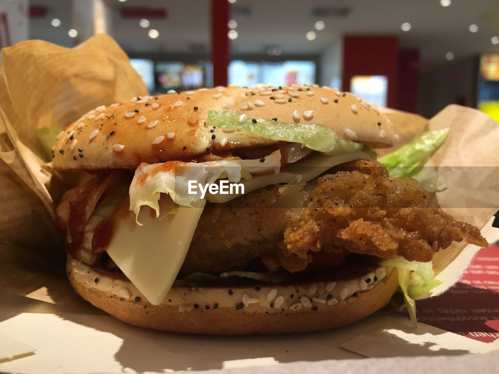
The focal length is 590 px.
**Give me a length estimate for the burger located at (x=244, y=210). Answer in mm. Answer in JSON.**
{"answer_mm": 132}

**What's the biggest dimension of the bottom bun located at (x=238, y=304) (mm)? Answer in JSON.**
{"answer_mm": 97}

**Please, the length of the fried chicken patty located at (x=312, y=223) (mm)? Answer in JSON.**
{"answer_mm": 125}

